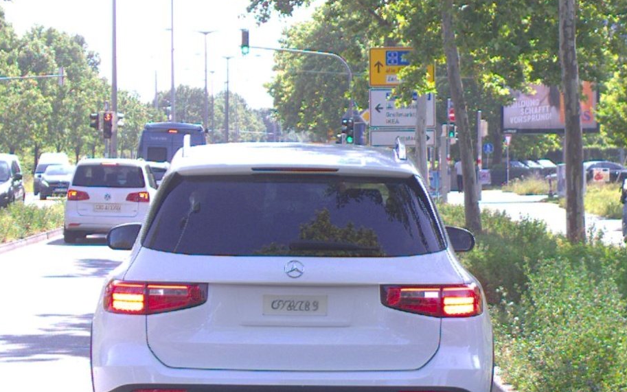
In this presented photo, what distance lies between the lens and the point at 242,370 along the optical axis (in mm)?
10001

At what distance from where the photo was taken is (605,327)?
585 inches

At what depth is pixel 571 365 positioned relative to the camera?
1450cm

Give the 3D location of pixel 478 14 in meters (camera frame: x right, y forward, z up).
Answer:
(2.88, 41.21, 3.15)

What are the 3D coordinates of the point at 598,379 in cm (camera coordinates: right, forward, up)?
(158, 1303, -101)

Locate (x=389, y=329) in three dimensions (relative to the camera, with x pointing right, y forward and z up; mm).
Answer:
(325, 10030, -563)

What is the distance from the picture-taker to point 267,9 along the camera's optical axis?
71609mm

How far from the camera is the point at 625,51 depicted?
4467 centimetres

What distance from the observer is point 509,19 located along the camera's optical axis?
41.1m

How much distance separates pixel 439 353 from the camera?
10036mm

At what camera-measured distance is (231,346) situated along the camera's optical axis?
393 inches

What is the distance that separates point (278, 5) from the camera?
236 ft
